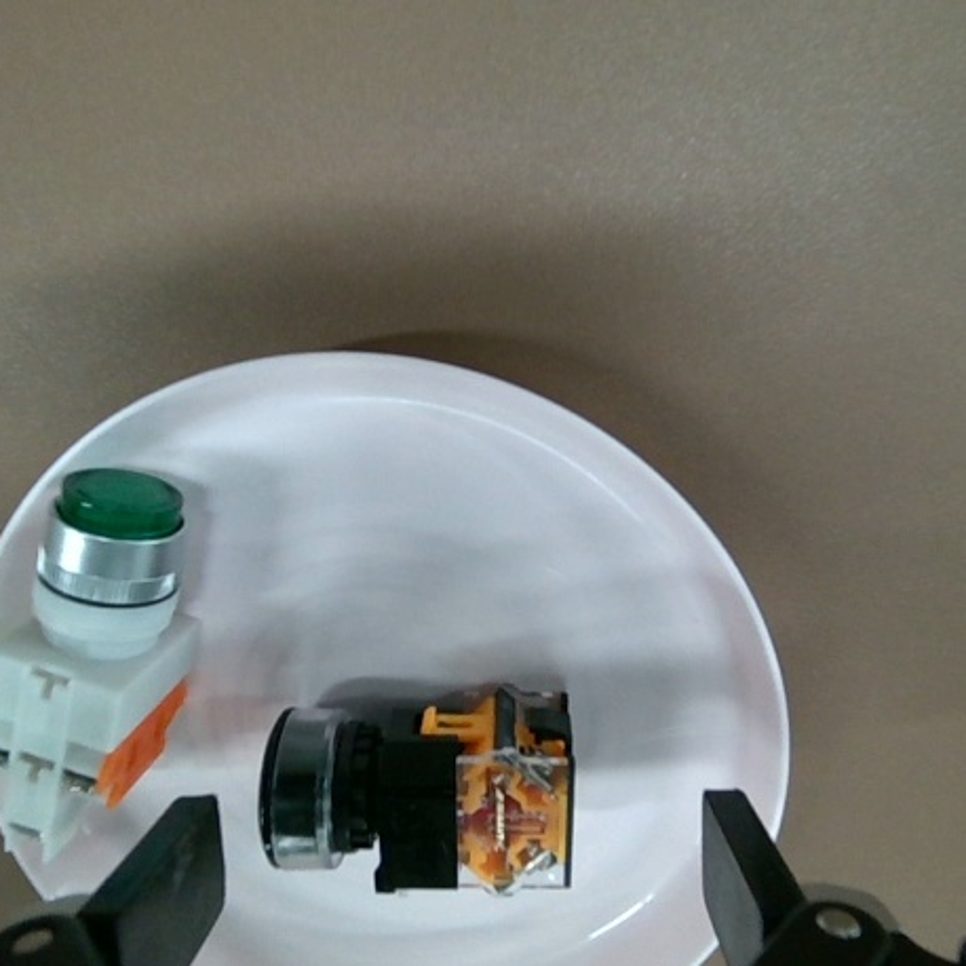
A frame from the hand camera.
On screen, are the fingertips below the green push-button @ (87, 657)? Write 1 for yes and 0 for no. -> 1
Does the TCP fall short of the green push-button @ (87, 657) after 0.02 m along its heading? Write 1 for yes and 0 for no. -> 0
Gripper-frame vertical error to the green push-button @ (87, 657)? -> Up by 0.029 m
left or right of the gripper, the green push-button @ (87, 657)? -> Left
